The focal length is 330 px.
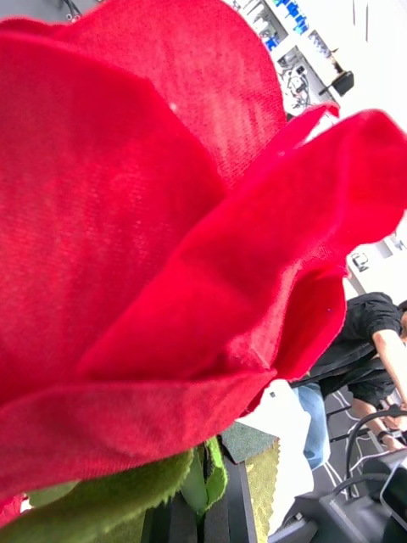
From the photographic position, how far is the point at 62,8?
3369 millimetres

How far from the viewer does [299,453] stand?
0.60 meters

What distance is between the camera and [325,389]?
1.22m

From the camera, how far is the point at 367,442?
342.1 cm

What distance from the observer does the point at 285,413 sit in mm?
726

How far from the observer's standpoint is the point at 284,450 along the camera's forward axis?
626 millimetres
